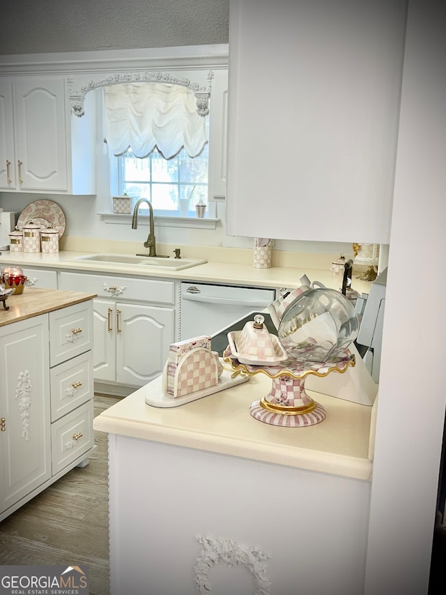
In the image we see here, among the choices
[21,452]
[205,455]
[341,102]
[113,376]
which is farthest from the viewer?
[113,376]

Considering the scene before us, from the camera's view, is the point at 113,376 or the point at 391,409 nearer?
the point at 391,409

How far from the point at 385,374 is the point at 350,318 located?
0.72 feet

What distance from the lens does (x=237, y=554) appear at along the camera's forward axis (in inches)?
53.2

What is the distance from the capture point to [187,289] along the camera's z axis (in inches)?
146

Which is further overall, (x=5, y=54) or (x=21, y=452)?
(x=5, y=54)

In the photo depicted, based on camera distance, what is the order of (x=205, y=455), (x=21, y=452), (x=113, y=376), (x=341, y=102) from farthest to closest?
(x=113, y=376)
(x=21, y=452)
(x=205, y=455)
(x=341, y=102)

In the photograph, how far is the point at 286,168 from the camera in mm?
1183

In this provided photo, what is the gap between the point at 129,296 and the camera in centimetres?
387

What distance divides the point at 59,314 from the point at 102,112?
7.63 feet

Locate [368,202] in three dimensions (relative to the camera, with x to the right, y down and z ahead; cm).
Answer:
(28, -18, 115)

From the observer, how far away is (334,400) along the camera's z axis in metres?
1.54

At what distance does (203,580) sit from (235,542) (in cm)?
12

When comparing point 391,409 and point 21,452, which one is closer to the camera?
point 391,409

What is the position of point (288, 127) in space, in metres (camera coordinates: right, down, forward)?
(0.13, -0.33, 1.17)

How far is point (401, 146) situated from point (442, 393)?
0.48 metres

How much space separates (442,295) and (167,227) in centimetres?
349

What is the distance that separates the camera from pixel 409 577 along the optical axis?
48.8 inches

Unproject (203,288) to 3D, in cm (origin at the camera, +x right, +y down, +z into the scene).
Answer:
(-12, -6, 366)

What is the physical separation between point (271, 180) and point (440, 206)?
0.33 metres

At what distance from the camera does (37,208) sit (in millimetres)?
4746

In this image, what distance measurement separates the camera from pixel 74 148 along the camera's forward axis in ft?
14.0

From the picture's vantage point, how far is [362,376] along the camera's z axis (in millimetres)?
1507
